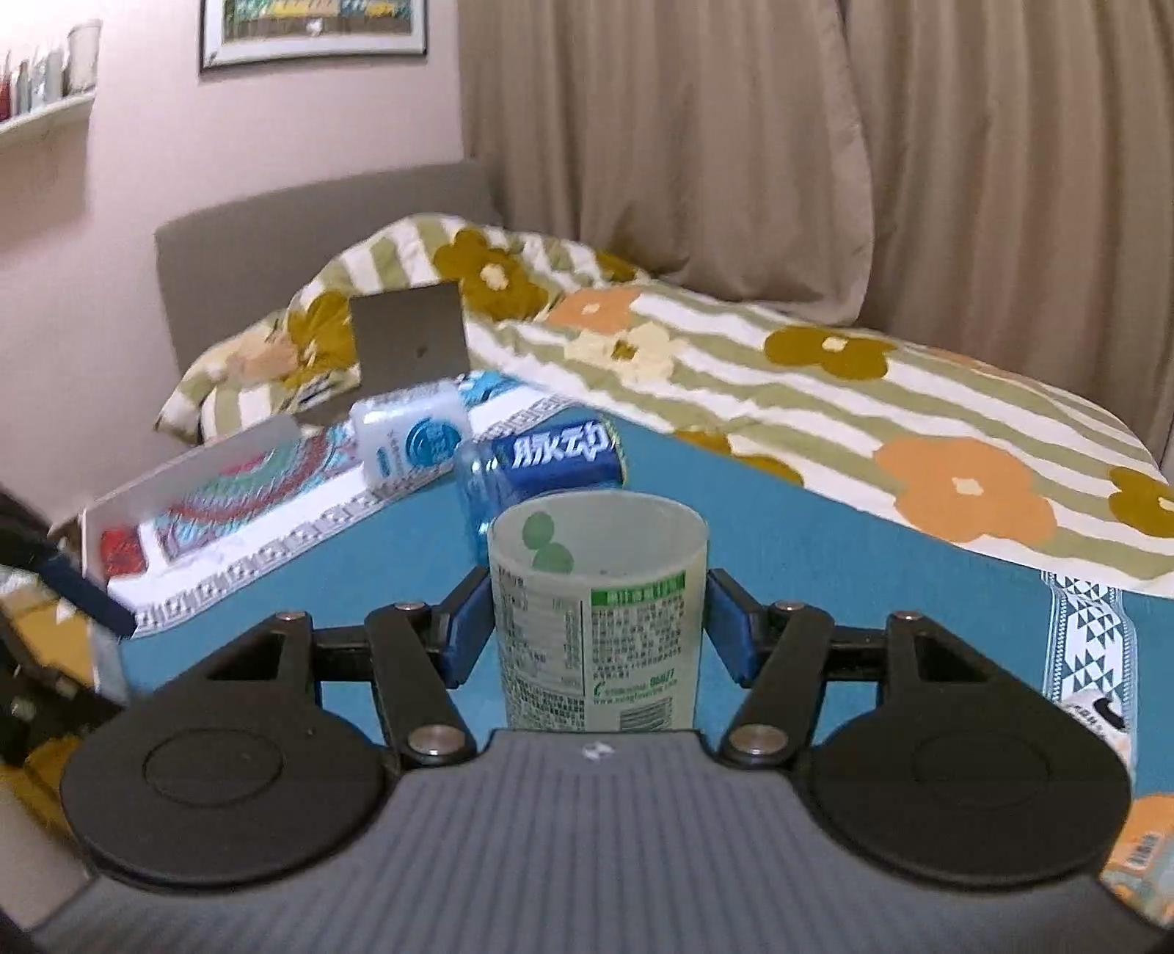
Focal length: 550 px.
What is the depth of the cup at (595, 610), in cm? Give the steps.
True size ≈ 4.6 cm
Edge pixels: (494, 610), (702, 610)
Size in the image = 702 - 494 = 208 px
Depth = focal length * true size / size in the image = 550 * 4.6 / 208 = 12.2 cm
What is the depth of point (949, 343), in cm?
114.2
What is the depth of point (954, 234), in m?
1.02
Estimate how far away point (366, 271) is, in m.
1.16
